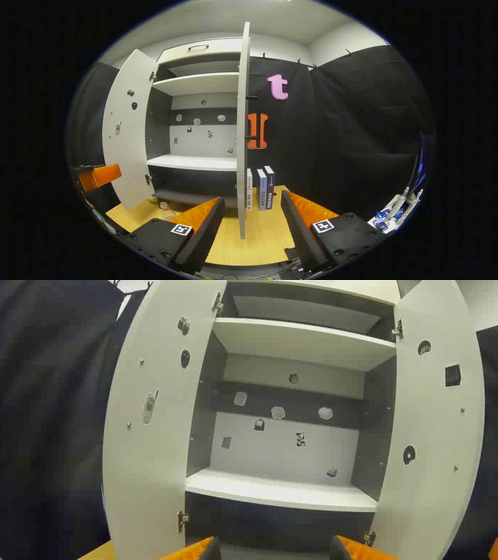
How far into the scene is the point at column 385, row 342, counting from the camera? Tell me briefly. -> Somewhere near 46.7 centimeters.
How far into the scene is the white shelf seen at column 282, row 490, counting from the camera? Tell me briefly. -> Somewhere near 56.7 centimeters.
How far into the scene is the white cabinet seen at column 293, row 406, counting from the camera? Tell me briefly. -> Somewhere near 75.9 centimeters.
